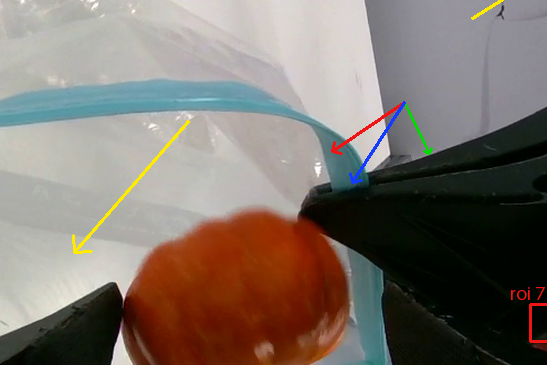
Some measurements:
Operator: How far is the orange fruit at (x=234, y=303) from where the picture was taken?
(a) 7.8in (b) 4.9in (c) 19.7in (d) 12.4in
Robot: (b) 4.9in
